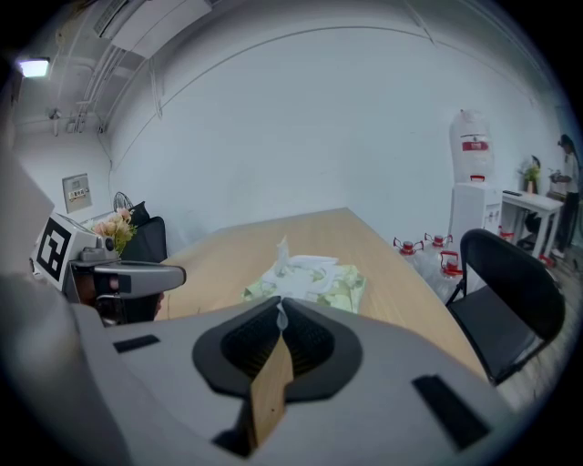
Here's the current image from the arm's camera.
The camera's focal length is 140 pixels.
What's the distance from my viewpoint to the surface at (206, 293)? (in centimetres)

29.6 cm

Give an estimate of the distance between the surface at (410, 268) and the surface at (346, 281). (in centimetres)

18.2 cm

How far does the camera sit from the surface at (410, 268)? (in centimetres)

22.7 cm

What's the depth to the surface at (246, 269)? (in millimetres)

375 mm

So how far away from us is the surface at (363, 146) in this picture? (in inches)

26.5 in

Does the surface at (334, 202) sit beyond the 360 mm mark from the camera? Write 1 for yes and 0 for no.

1

